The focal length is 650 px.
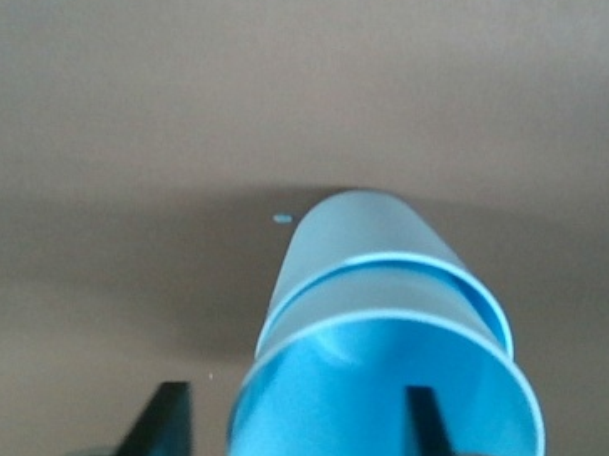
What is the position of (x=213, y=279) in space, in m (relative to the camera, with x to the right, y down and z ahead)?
(-0.037, 0.021, 0.270)

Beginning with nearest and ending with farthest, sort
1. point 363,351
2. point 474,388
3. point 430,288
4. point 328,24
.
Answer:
1. point 430,288
2. point 474,388
3. point 328,24
4. point 363,351

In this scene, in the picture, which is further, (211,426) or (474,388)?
(211,426)

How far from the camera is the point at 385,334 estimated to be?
25.3 centimetres

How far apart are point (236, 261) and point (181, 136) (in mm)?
56

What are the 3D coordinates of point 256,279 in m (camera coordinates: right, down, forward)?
(-0.019, 0.021, 0.270)

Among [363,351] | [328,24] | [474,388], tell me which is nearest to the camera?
[474,388]

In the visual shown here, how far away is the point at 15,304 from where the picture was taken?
0.901 ft

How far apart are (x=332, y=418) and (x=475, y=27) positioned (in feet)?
0.478

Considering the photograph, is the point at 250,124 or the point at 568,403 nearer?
the point at 250,124

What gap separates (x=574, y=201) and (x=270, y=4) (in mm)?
142

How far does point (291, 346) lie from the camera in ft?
0.764

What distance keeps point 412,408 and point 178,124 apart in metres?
0.145

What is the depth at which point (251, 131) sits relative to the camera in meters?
0.245

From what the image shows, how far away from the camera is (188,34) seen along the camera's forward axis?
23.2 centimetres

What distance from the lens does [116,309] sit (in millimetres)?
275

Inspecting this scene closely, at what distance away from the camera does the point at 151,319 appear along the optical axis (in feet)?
0.909

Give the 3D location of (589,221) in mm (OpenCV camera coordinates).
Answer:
(117, -3, 259)

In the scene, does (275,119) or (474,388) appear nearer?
(474,388)

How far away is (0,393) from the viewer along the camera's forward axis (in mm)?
292

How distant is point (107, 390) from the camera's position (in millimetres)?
291

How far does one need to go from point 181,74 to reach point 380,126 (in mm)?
76

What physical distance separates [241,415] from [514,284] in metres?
0.154
